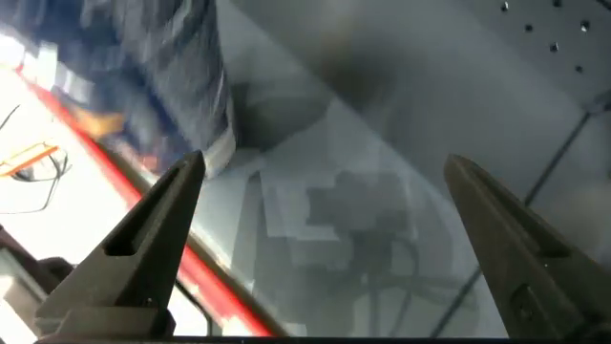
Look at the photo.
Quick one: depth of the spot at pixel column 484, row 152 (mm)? Close to 251 millimeters.
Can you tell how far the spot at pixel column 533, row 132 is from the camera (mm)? 266 millimeters, roughly.
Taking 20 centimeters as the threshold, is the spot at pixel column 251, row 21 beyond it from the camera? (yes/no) Yes.
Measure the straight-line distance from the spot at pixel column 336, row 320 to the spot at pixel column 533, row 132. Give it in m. 0.227 meters
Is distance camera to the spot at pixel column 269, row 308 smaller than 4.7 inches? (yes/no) No.
